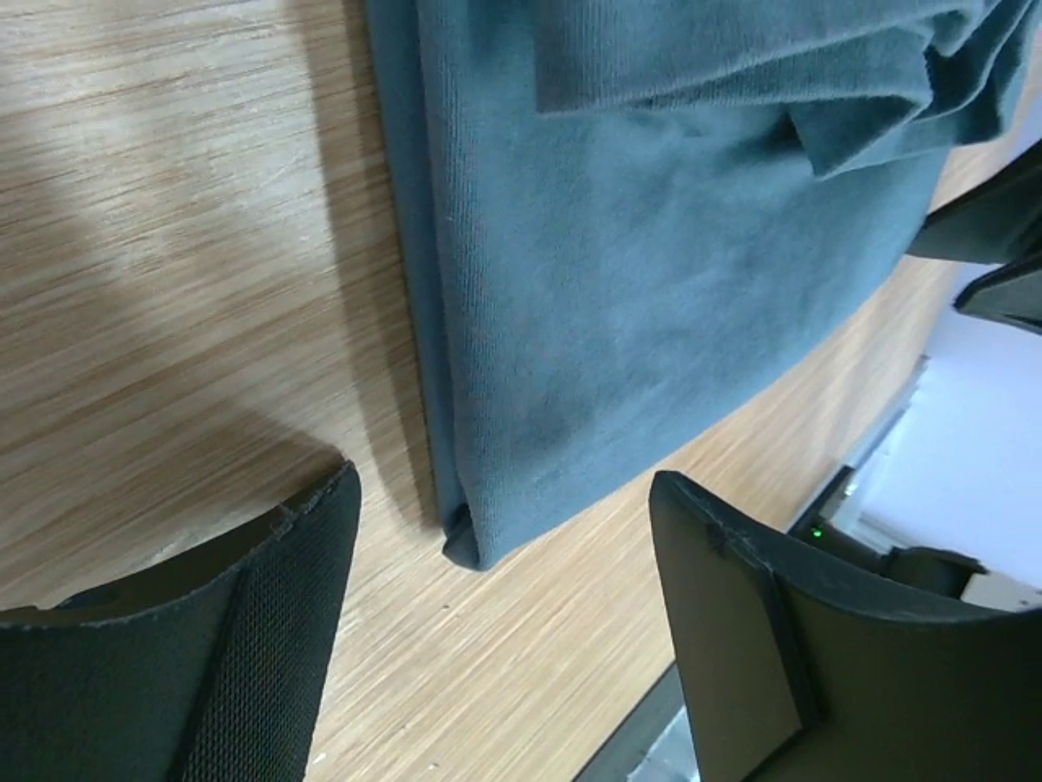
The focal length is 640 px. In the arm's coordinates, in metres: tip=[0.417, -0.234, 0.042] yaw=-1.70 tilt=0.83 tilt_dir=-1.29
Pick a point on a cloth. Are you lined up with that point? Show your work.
Cloth: pixel (653, 194)
Where the gripper would land, going straight down: (492, 463)
Error right in the picture ≈ 0.060 m
Error up in the picture ≈ 0.051 m
Picture right, in the arm's axes = (cos(yaw), sin(yaw)) = (cos(-1.70), sin(-1.70)) = (-0.129, -0.992)
Picture up, in the arm's axes = (-sin(yaw), cos(yaw)) = (0.992, -0.129)
Move = error right · picture right + error up · picture up = 0.060 · (-0.129, -0.992) + 0.051 · (0.992, -0.129) = (0.043, -0.066) m
New position = tip + move = (0.417, -0.234) + (0.043, -0.066) = (0.460, -0.300) m
Length of the move = √(0.043² + (-0.066)²) = 0.079 m
Lined up (within 0.02 m)? 0.079 ≥ 0.02, so no
